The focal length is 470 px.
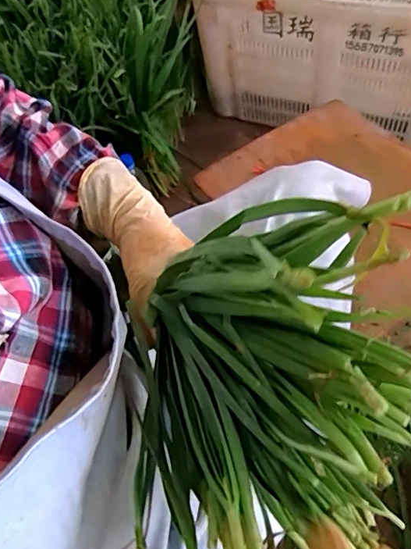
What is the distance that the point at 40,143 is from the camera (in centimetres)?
37.8

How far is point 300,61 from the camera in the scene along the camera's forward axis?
39.50 inches

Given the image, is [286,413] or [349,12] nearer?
[286,413]

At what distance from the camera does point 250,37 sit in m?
0.979

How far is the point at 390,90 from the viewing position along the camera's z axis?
98.9 cm

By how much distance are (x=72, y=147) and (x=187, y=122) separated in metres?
0.866

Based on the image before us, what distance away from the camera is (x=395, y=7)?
82.0 centimetres

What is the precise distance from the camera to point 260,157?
32.81 inches

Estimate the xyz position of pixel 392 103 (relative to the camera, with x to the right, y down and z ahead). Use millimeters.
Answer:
(412, -373, 996)

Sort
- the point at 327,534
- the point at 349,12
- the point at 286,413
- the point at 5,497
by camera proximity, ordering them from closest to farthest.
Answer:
the point at 327,534 → the point at 5,497 → the point at 286,413 → the point at 349,12

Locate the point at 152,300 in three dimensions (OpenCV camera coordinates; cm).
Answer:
(-3.5, 1.8, 32.6)

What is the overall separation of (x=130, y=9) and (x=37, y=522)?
2.858ft

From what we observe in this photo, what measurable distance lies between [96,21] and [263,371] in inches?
31.00

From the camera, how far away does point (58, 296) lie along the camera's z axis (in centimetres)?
28.0

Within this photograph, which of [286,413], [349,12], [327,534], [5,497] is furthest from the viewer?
[349,12]

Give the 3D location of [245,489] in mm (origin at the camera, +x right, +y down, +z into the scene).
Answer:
(22, 112, 241)

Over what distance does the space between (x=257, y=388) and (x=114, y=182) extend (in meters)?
0.222

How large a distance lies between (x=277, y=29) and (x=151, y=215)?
733 millimetres

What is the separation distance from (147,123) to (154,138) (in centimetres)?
3.1

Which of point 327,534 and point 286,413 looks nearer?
point 327,534

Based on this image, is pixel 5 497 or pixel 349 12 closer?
pixel 5 497

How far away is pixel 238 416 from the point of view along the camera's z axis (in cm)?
26.6

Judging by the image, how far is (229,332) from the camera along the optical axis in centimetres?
27.7
